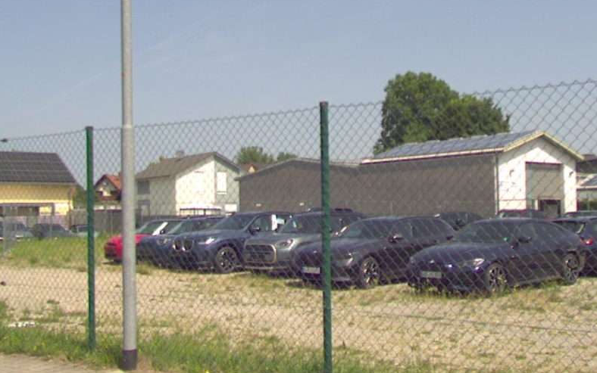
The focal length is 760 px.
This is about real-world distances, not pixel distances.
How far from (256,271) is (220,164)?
54573 mm

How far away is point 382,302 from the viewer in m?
14.2

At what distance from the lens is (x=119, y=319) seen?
12.6 meters

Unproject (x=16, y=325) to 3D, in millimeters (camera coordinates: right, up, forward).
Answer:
(-4584, -2198, 12116)

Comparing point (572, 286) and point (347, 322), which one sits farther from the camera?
point (572, 286)

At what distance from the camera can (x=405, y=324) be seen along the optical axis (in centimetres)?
1159

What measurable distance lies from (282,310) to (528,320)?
4.16 meters

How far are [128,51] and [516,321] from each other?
7923mm

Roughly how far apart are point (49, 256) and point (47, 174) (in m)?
36.2

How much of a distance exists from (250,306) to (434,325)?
12.4ft

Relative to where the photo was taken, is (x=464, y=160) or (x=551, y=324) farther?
(x=464, y=160)

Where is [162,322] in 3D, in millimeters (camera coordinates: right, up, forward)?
(-2231, -2167, 12291)

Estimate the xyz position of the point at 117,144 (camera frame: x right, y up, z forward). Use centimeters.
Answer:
(-150, 33, 621)

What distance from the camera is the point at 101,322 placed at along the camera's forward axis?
38.3ft

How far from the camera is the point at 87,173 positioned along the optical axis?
6.82 meters

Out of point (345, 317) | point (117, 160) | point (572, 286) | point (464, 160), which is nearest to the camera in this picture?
point (117, 160)

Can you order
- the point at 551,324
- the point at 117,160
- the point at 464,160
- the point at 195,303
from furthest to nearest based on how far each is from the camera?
the point at 464,160
the point at 195,303
the point at 551,324
the point at 117,160

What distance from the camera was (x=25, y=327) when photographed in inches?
473

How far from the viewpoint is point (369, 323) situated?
38.6 ft

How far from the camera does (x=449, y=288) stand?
14360 mm

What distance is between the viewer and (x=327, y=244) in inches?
213

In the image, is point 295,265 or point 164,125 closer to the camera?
point 164,125

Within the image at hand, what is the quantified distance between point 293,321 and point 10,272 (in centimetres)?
1481
